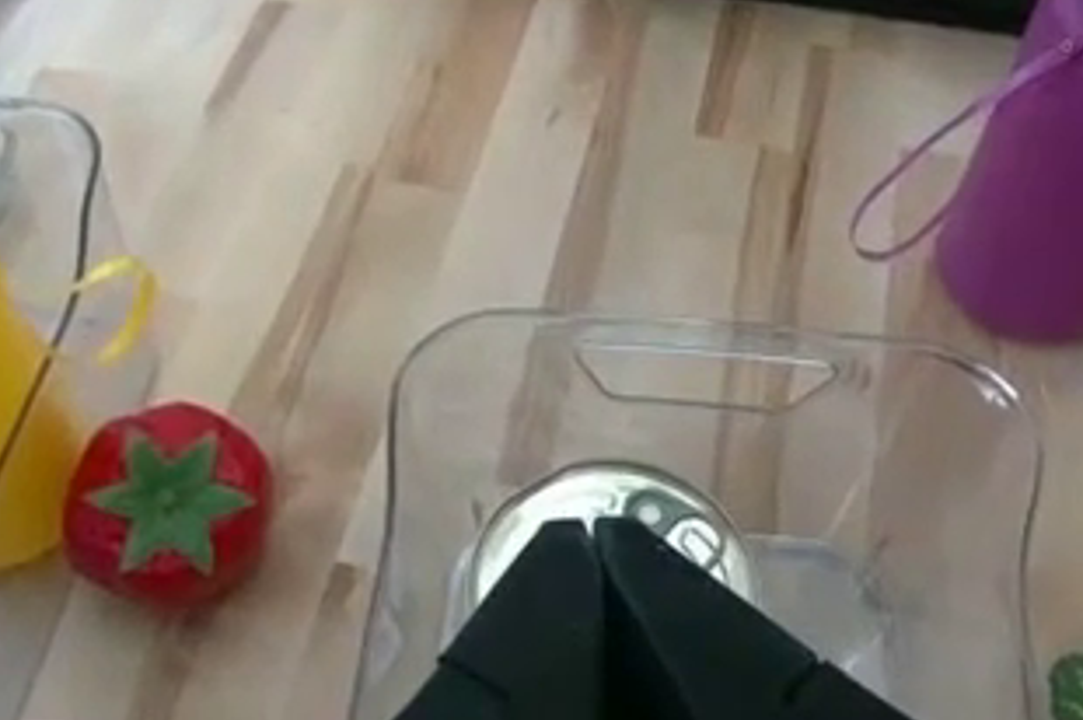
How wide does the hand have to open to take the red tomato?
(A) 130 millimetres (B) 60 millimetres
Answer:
(B)
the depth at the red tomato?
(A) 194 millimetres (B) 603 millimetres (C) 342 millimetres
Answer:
(C)
